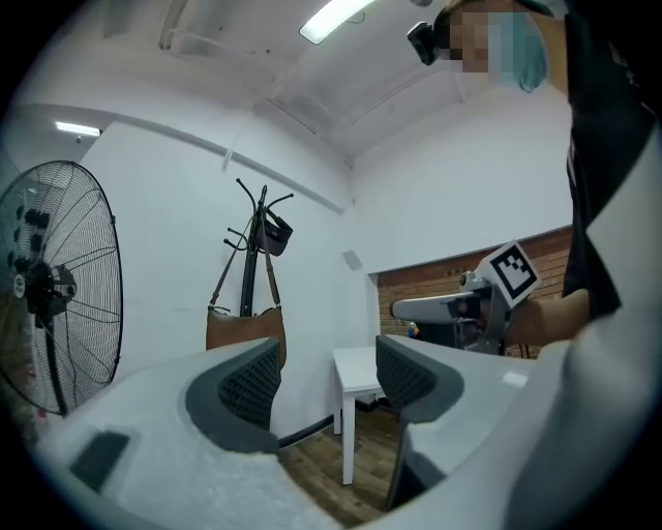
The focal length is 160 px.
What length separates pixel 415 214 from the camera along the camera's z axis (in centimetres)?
137.8

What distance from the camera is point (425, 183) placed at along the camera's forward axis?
1.338 meters

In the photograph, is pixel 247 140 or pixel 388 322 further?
pixel 388 322

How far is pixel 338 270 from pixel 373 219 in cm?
70.0

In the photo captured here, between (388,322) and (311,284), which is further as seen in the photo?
(388,322)

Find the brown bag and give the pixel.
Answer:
(245, 327)

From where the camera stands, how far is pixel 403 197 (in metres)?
1.481

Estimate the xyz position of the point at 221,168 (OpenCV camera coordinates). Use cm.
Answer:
(-78.3, -67.7, 87.8)

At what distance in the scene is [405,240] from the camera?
1403mm

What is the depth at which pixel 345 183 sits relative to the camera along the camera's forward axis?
1903 mm

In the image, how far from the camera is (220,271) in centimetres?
80.5

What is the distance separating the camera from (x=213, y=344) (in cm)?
38.6

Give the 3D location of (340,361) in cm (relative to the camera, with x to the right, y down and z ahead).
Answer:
(5.8, 62.9, 89.3)

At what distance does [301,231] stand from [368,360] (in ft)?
3.618

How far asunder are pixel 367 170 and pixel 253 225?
179.4 cm

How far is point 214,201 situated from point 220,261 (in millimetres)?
399

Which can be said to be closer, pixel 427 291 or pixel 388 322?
pixel 427 291

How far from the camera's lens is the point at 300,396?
94.3 centimetres
